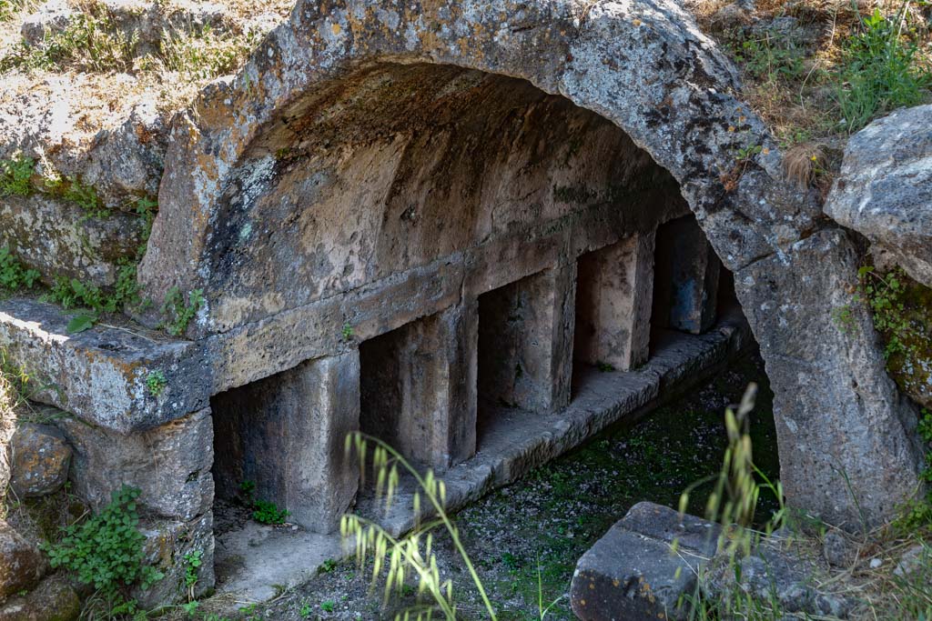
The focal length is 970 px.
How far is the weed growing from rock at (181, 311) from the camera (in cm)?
501.6
